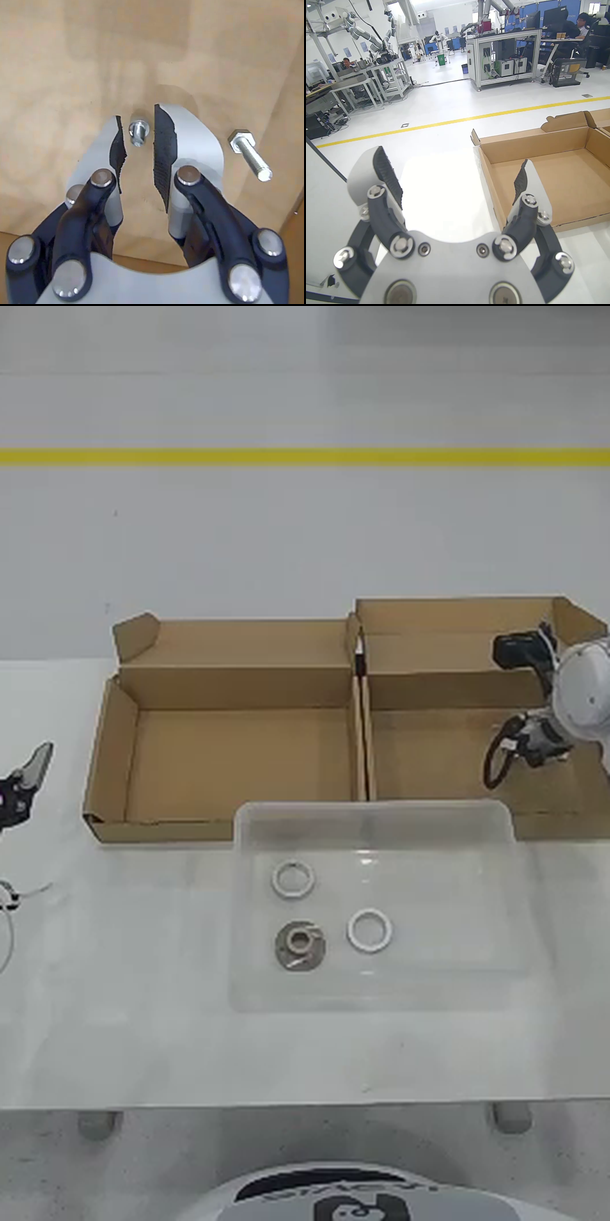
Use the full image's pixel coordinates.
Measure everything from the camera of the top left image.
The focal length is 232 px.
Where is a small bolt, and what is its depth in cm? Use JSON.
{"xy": [138, 133], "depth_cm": 13.3}
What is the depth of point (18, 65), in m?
0.135
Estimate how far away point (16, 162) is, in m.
0.161
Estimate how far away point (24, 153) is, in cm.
15.8
